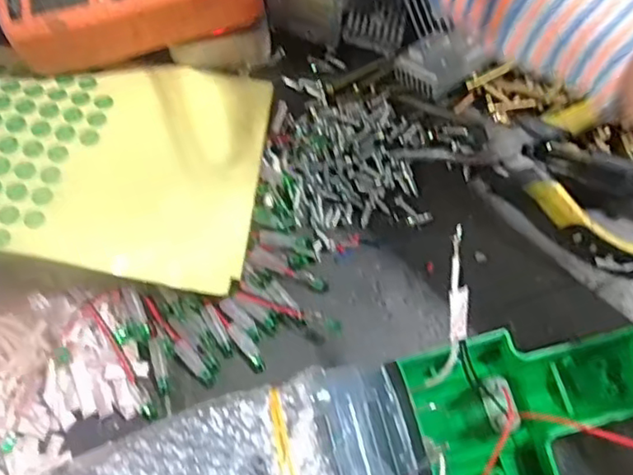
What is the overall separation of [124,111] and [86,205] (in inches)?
2.25

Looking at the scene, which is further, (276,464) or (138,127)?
(138,127)

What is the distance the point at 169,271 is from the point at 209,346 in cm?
4.3

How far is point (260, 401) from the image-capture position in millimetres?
264

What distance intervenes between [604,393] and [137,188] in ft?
0.754

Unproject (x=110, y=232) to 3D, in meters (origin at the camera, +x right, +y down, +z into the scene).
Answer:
(-0.096, -0.002, 0.280)

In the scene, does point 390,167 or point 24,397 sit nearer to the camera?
point 24,397

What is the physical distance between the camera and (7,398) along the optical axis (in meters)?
0.282

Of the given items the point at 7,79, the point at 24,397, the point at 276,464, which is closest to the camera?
the point at 276,464

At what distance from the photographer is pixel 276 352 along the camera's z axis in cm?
29.6

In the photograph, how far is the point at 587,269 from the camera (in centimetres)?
31.2

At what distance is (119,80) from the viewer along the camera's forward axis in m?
0.324

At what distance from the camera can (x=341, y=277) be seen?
30.8cm

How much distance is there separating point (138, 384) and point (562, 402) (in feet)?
0.628

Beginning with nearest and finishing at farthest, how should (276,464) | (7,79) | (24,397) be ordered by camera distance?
(276,464) → (24,397) → (7,79)

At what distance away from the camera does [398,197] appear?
324 millimetres

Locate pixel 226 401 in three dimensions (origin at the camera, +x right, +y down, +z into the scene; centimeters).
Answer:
(-4.0, 7.3, 26.8)

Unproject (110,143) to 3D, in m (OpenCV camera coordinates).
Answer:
(-0.103, -0.047, 0.301)

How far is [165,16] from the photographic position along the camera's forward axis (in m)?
0.298

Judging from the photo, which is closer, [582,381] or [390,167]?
[582,381]

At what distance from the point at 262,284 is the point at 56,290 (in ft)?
0.336

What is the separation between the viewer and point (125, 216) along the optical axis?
11.25 inches

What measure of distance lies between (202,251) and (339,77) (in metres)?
0.133
